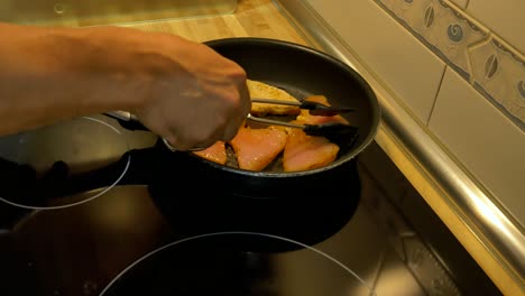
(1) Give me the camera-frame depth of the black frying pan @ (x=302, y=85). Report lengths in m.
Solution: 1.090 meters
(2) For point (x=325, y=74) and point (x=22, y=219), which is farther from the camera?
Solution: point (x=325, y=74)
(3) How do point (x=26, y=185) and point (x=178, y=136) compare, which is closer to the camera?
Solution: point (x=178, y=136)
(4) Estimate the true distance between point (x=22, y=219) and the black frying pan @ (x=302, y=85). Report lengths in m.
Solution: 0.378 meters
